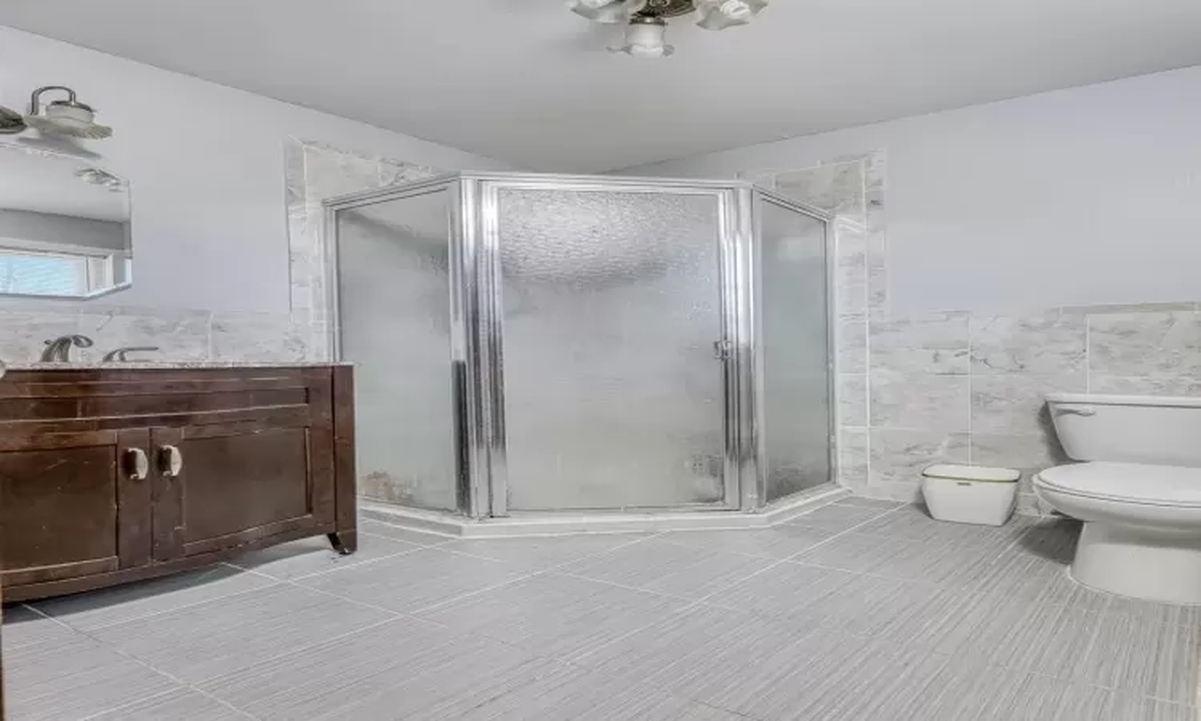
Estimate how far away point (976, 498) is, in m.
3.070
